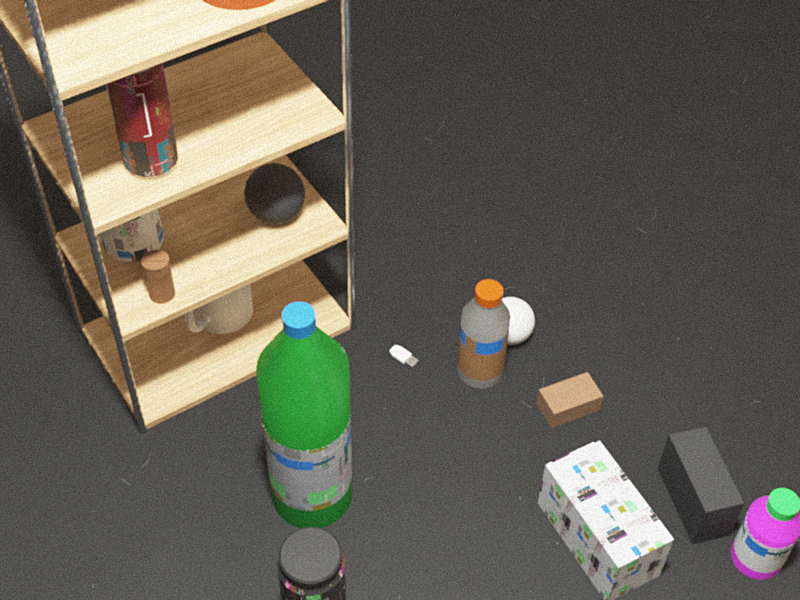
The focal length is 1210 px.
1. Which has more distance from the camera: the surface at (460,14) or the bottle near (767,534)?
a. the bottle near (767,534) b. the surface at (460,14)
b
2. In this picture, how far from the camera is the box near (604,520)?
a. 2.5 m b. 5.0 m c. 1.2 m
c
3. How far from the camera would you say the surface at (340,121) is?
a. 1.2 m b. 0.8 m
a
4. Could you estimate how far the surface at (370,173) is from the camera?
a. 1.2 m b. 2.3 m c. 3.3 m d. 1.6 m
d
